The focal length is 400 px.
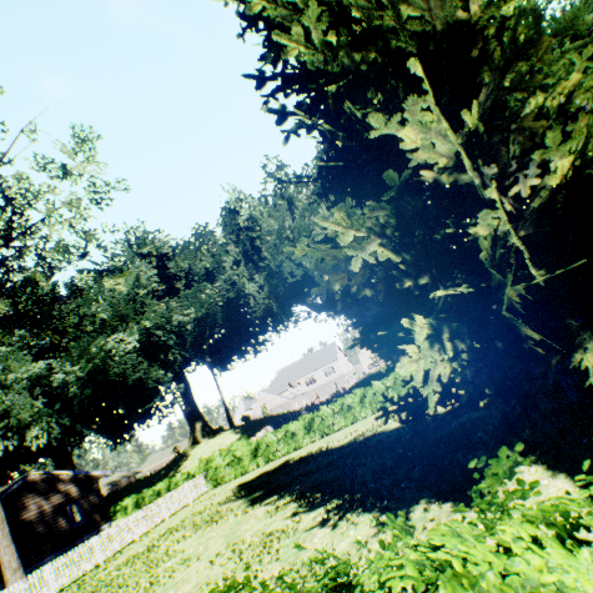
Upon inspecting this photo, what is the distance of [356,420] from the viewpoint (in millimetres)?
26487

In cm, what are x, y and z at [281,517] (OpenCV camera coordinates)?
(-40, 675, 1209)

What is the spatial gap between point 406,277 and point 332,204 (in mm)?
4919

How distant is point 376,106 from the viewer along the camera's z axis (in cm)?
810

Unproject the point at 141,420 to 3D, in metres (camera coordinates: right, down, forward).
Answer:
(-15.83, 12.93, 42.86)

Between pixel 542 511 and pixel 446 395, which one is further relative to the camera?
pixel 446 395

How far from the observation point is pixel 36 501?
28.8 meters

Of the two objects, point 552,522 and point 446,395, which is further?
point 446,395

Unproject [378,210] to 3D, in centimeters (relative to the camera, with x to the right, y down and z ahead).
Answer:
(145, -148, 684)

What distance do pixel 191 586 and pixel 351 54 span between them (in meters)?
12.9

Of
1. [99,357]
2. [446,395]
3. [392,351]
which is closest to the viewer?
[446,395]

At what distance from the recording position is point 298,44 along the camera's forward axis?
825 cm

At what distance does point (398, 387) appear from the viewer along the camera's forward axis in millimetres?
25322

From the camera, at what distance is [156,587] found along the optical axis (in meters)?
11.5

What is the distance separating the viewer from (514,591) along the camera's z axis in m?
1.18

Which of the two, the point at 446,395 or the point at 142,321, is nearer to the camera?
the point at 446,395

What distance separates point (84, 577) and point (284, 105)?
73.6ft

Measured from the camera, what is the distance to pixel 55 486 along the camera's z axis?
3038cm

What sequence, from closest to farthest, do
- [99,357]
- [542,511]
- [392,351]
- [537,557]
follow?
[537,557] → [542,511] → [392,351] → [99,357]

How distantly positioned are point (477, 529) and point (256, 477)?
2447 cm

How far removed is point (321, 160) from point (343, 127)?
0.94 metres

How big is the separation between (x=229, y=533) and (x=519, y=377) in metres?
10.9

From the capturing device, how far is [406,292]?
25.3 feet
